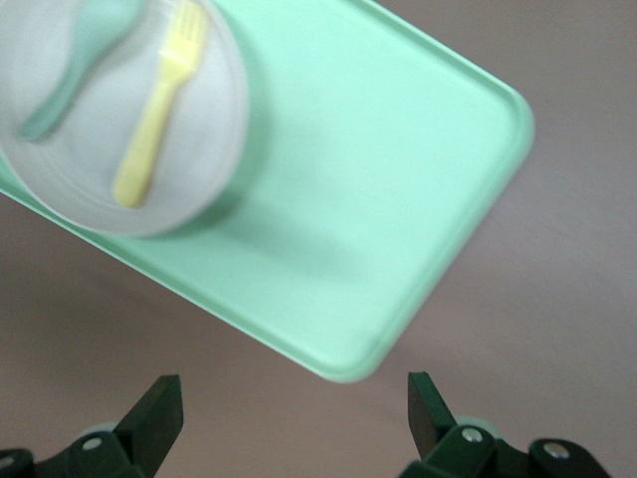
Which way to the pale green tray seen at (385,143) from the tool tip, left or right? Easy: right.
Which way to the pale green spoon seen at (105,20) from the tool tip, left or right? Easy: left.
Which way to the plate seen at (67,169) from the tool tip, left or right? Easy: left.
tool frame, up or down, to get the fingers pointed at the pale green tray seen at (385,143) For pointing at the pale green tray seen at (385,143), the required vertical shift in the tool frame is up.
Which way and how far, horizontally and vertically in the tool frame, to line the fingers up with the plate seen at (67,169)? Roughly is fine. To center the plate seen at (67,169) on the tool axis, the gripper moves 20 centimeters left and 10 centimeters up.
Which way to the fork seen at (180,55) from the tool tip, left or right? Easy: left.
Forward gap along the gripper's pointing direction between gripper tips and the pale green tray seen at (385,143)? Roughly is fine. Roughly 15 centimeters ahead of the tips.
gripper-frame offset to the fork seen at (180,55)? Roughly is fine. In gripper coordinates, the offset from the fingertips to the fork seen at (180,55) is 9 centimeters left, 18 centimeters up and 14 centimeters forward.
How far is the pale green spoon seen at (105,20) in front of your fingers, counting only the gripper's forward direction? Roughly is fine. The pale green spoon seen at (105,20) is 13 centimeters ahead.
